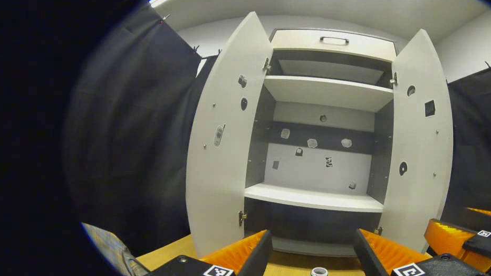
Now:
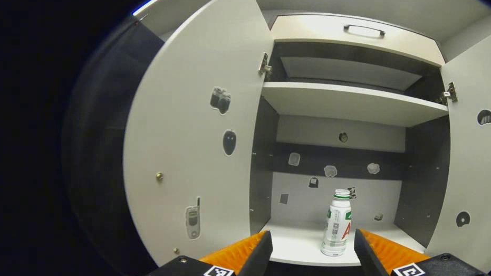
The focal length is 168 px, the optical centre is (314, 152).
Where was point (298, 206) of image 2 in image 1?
[286, 171]
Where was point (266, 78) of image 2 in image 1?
[267, 73]
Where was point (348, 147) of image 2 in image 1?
[327, 126]
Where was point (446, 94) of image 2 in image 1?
[392, 81]
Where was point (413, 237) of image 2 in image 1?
[378, 199]
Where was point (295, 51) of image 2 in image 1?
[287, 56]
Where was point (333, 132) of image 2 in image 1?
[316, 114]
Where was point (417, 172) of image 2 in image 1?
[379, 144]
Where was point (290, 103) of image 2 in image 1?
[283, 92]
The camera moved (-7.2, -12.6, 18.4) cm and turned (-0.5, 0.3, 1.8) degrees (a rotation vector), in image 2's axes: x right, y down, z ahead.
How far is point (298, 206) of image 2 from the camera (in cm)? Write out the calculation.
Same point in image 1: (286, 171)
Lens distortion: too large to triangulate
Depth ≈ 57.7 cm
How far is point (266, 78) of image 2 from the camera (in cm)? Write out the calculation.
Same point in image 1: (267, 73)
Lens distortion: too large to triangulate
Depth ≈ 34.7 cm
